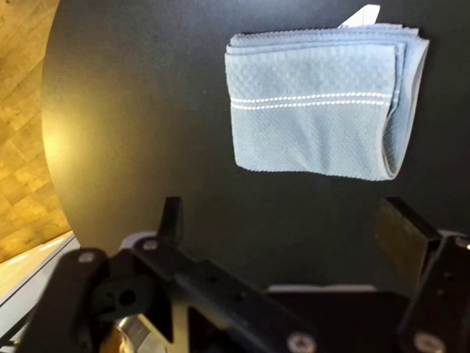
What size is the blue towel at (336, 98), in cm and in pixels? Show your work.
Physical size ≈ 21.3 cm
Edge pixels: (229, 89), (415, 105)
Size in pixels = √((415 − 229)² + (105 − 89)²) = 187 px
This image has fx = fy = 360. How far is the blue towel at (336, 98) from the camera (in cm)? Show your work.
Distance from the camera = focal length × physical size ÷ size in pixels = 360 × 21.3 ÷ 187 = 41.0 cm
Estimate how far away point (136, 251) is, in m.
0.113
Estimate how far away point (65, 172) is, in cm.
71.2
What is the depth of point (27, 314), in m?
1.373
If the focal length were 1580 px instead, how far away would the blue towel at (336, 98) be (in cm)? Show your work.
Distance from the camera = focal length × physical size ÷ size in pixels = 1580 × 21.3 ÷ 187 = 180.0 cm
